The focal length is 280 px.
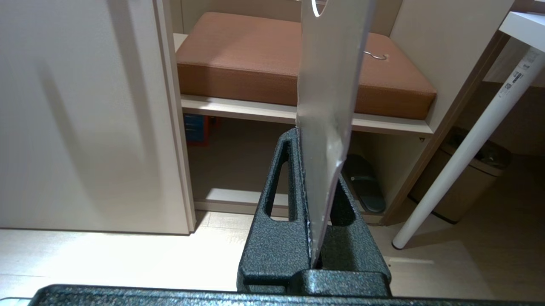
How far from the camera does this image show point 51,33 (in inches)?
18.68

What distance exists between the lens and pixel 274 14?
99.5 cm

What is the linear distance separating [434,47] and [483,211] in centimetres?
74.7

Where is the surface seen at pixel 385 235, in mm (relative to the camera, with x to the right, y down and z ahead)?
(400, 283, 965)

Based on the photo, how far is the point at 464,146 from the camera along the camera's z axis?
0.639 meters

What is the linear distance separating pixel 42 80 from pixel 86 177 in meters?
0.271

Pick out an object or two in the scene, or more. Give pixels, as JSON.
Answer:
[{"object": "bin", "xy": [464, 174]}, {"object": "sign", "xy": [330, 77]}]

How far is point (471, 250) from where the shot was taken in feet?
3.132

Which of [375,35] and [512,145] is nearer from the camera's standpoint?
[375,35]

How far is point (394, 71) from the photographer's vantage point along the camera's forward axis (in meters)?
0.757

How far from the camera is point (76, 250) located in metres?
0.807

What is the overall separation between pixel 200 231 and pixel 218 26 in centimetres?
66.3

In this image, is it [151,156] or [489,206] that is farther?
[489,206]

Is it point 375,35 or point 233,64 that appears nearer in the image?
point 233,64

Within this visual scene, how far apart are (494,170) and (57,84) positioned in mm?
1173

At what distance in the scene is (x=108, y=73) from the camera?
1.727 ft

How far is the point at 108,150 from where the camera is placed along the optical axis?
0.648 m

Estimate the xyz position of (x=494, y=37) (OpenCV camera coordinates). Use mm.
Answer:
(451, -241, 549)
